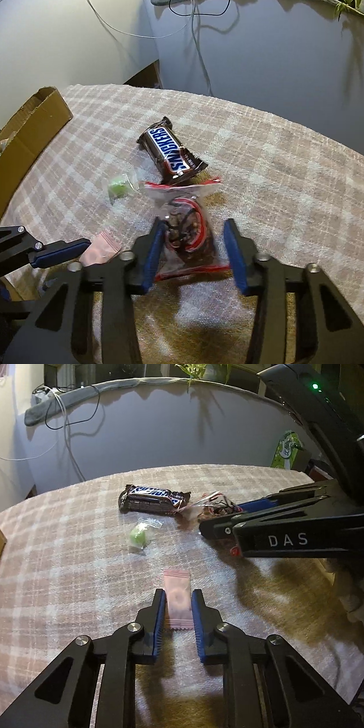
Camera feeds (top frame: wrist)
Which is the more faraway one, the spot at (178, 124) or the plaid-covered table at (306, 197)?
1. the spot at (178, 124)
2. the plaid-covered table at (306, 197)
1
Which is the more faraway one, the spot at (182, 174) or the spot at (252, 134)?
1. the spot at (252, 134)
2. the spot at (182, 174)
1
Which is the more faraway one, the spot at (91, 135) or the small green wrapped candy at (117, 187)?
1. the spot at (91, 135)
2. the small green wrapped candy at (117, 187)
1
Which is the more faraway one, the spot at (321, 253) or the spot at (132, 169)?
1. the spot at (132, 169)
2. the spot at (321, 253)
1
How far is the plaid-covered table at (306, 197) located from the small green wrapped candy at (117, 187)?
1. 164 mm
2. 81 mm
1
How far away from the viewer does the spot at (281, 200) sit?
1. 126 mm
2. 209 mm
1
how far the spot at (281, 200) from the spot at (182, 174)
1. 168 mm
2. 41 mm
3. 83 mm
3
